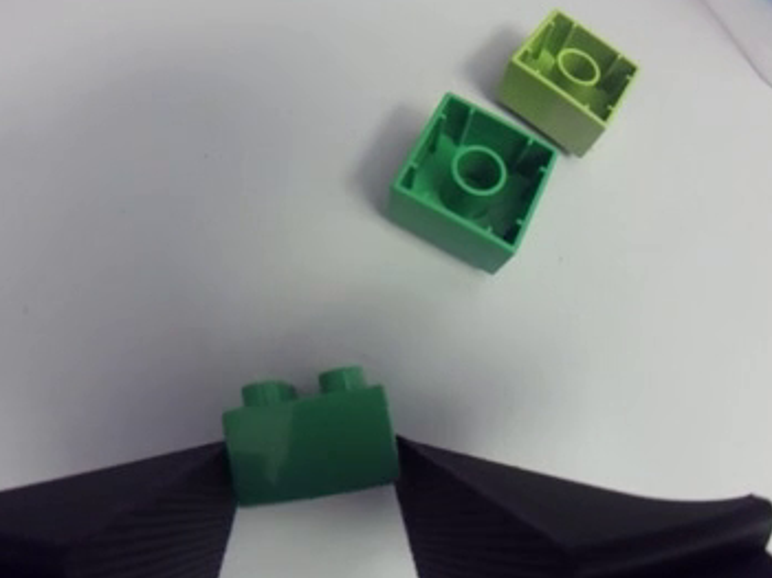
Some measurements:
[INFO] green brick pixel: (309, 438)
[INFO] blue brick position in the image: Blue brick not found
